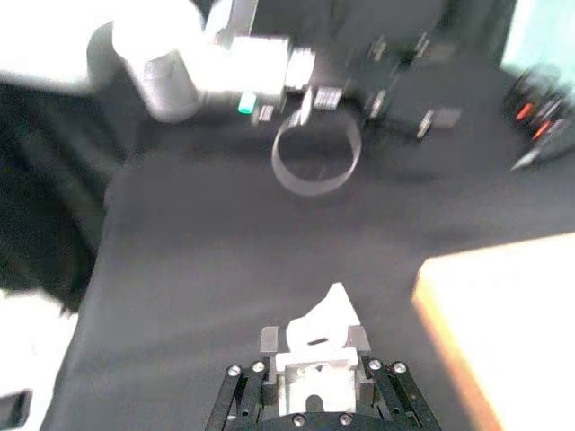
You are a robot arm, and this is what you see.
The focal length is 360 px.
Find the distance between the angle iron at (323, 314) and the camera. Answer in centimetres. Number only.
24.5
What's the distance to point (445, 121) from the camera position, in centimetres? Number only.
29.6
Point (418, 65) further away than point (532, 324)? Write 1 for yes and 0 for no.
1
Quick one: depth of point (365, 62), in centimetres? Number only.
31.5
